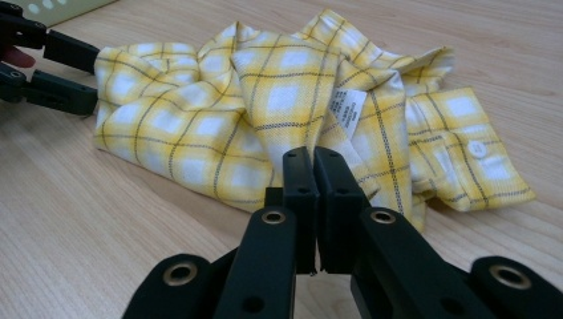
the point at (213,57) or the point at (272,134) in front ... The point at (272,134)
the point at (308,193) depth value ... 78 millimeters
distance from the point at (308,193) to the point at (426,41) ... 263 millimeters
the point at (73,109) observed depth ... 209 millimeters
